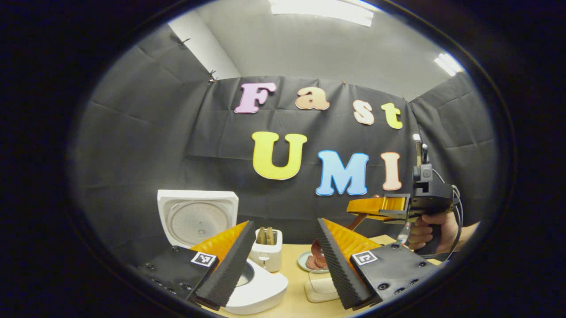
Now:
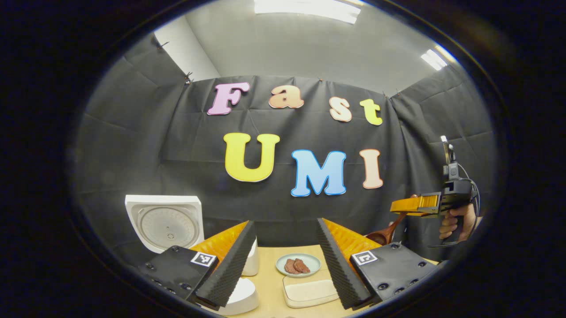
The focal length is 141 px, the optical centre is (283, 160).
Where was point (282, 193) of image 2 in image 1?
[308, 192]
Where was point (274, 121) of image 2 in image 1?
[301, 121]
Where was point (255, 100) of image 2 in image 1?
[282, 100]
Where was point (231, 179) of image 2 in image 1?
[257, 177]
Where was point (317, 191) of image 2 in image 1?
[340, 191]
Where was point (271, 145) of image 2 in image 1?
[299, 145]
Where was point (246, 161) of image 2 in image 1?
[274, 159]
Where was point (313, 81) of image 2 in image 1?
[337, 83]
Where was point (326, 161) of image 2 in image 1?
[350, 162]
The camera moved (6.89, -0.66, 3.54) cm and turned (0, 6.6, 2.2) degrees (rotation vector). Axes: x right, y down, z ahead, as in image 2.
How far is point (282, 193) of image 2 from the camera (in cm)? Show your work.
Match in image 1: (308, 192)
Lens distortion: small
Without the rotation = (308, 192) rotated by (0, -6.6, -2.2) degrees = (293, 191)
Parallax in x = 293 - 282 = 11 px
Pixels from centre = 293 - 283 = 10 px
Depth = (focal length · move right - pixels from centre · move ahead) / parallax = (141 · 6.89 - 10 · 3.54) / 11 = (971.49 - 35.4) / 11 = 936.09 / 11 = 85.1 cm
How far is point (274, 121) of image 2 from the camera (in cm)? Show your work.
Match in image 1: (301, 121)
Lens distortion: too large to triangulate
Depth by eye ≈ 92.3 cm
